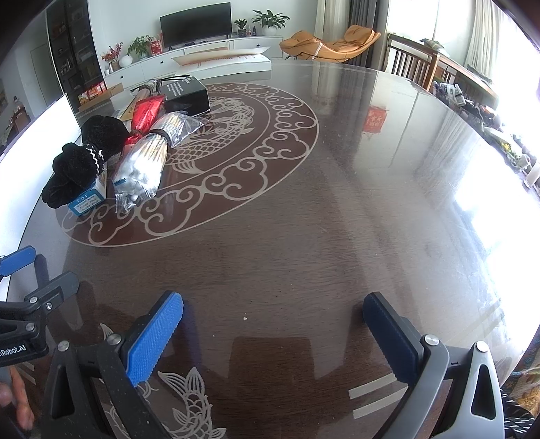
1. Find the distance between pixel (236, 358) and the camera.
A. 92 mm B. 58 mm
A
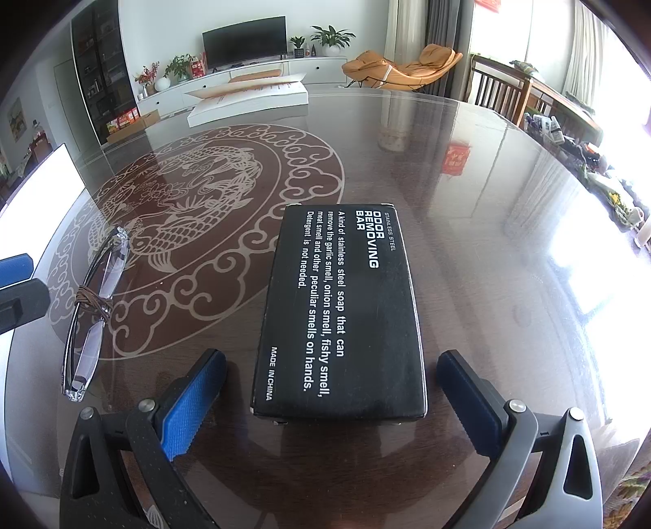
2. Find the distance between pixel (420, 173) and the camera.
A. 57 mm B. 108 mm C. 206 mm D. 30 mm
C
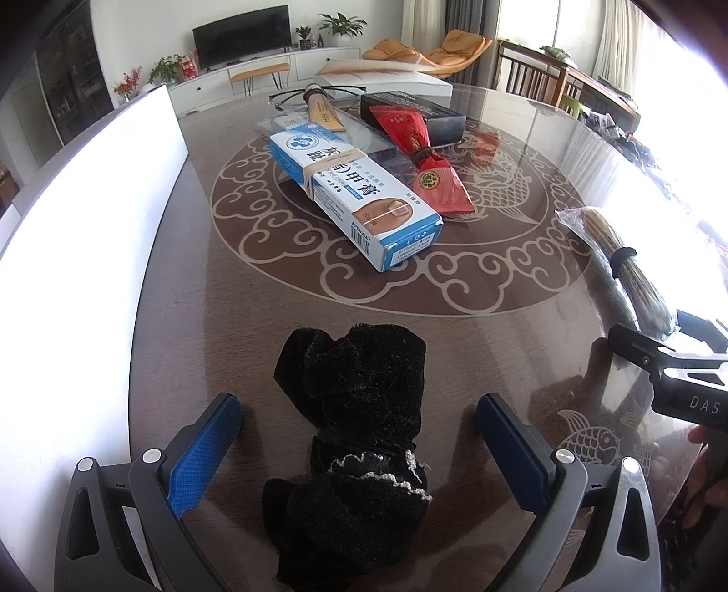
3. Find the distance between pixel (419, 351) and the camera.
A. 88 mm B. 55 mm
A
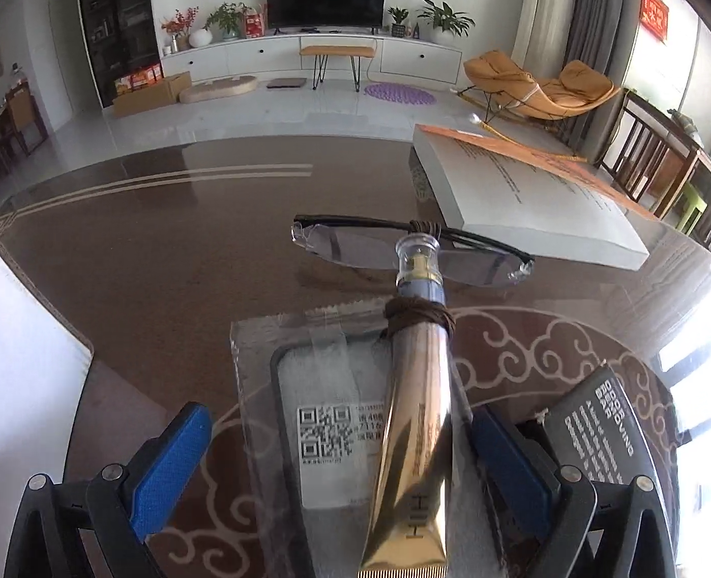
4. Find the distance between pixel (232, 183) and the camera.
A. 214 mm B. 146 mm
A
